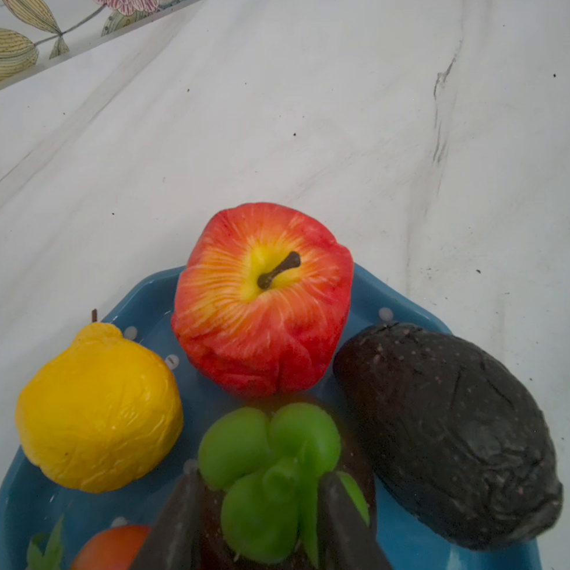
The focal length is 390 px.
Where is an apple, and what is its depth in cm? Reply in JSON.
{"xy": [262, 294], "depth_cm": 12.7}
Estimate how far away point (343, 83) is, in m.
0.301
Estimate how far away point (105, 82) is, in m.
0.306
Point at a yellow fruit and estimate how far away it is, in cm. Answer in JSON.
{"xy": [99, 408], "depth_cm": 12.2}
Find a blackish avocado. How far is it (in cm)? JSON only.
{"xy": [453, 430], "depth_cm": 11.6}
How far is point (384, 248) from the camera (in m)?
0.226
